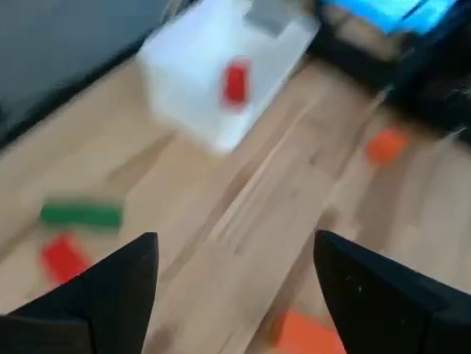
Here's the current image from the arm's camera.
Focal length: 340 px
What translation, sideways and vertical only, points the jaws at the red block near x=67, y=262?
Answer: 13.1 cm to the left, then 10.5 cm down
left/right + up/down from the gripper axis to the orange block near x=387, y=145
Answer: 20.9 cm to the right, then 4.2 cm down
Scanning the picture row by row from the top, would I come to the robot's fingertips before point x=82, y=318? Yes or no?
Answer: yes
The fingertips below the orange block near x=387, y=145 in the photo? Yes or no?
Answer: yes
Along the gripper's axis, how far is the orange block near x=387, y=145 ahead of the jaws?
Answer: about 31.1 cm
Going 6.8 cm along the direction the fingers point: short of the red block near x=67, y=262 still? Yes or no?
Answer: yes
